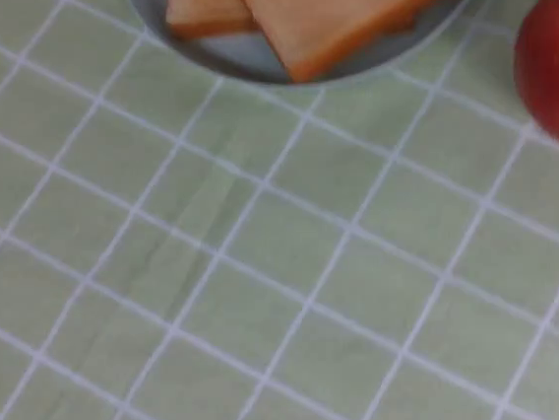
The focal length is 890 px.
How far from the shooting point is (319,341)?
0.39 m

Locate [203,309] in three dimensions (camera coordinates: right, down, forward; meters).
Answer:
(-0.034, 0.045, 0.408)

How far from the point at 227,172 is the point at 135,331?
0.08m

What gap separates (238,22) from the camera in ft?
1.42

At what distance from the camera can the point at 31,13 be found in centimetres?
48.0

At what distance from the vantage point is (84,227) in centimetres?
43.5

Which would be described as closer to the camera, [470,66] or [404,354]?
[404,354]

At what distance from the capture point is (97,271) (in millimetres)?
426

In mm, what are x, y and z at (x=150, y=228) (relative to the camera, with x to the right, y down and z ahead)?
(-60, 9, 427)

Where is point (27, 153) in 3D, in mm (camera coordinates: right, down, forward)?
(-122, -27, 455)

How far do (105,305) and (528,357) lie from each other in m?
0.19

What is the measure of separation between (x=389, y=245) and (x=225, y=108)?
106mm

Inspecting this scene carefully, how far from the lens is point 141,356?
408 mm

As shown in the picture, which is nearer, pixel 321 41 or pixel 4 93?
pixel 321 41

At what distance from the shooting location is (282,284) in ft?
1.32

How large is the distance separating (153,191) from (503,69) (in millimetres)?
175

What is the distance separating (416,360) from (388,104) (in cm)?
12.2

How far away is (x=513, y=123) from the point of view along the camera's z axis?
40.1 cm

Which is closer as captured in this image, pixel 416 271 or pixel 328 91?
pixel 416 271

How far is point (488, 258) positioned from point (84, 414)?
7.54 inches

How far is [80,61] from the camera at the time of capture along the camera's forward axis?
464mm

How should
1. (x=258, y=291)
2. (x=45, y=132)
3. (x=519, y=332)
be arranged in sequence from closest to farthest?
(x=519, y=332), (x=258, y=291), (x=45, y=132)

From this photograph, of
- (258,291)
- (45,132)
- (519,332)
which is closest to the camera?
(519,332)
